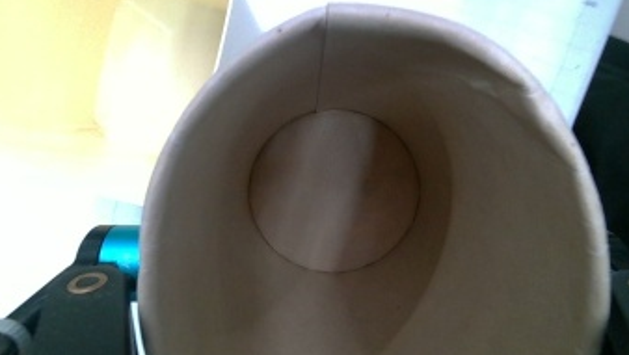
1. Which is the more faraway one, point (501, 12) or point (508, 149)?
point (501, 12)
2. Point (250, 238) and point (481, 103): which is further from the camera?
point (250, 238)
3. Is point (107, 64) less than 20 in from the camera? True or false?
true
